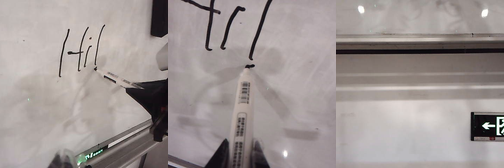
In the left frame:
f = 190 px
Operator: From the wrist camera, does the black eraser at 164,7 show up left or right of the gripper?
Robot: Right
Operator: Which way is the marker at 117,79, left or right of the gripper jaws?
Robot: Right
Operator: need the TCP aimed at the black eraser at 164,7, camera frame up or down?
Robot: Up
